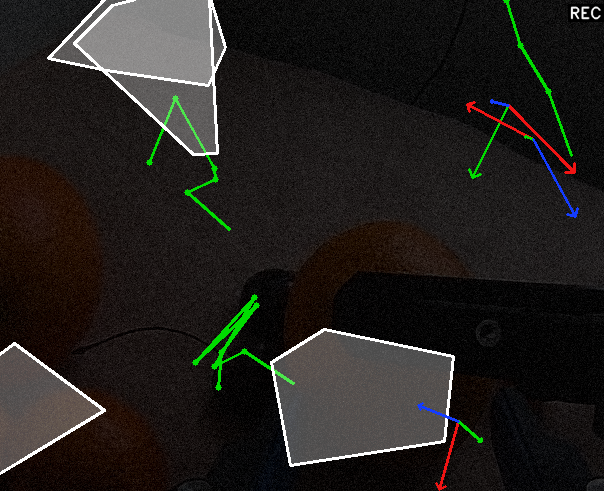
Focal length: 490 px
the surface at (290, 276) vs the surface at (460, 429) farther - The surface at (290, 276).
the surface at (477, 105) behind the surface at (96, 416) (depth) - 35.3 centimeters.
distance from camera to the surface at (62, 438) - 9.3 centimeters.
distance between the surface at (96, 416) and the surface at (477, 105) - 45.4 centimeters.
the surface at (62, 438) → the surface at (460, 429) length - 9.7 centimeters.
